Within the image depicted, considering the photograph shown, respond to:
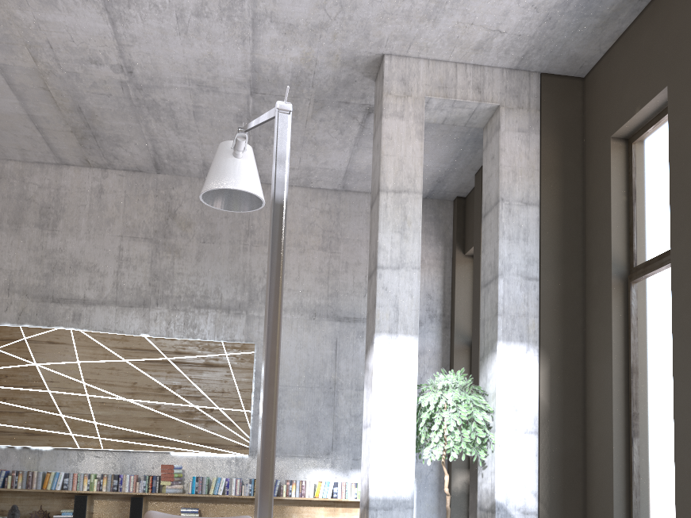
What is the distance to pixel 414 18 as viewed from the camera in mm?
6476

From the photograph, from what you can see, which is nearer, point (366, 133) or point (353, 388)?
point (366, 133)

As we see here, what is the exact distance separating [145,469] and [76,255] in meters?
3.01

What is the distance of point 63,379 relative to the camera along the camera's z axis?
8.71 metres

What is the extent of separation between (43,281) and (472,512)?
20.7 ft

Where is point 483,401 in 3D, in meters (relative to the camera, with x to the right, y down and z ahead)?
(1.27, 1.30, 6.25)

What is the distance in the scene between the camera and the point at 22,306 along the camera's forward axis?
9.19 meters

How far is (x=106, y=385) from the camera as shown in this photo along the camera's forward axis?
8.88 metres

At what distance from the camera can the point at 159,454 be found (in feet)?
29.1

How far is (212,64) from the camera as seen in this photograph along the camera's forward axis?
730 cm

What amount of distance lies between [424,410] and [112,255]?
5.24 metres

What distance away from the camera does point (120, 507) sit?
28.3 ft

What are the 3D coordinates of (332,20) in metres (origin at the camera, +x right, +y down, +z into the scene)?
(-0.12, -2.06, 6.55)

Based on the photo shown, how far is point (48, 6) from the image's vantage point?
6.55 m

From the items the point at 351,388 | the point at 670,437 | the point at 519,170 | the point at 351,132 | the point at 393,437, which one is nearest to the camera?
the point at 670,437

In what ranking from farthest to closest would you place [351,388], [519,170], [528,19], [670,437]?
[351,388], [519,170], [528,19], [670,437]

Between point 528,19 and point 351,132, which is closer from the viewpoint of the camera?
point 528,19

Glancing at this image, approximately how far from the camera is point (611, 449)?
572 centimetres

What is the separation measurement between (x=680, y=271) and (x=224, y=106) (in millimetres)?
5109

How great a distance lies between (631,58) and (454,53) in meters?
1.58

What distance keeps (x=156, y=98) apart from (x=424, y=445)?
15.5ft

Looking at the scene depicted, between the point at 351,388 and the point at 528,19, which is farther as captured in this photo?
the point at 351,388

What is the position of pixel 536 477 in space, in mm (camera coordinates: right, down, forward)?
(1731, 1960, 6045)
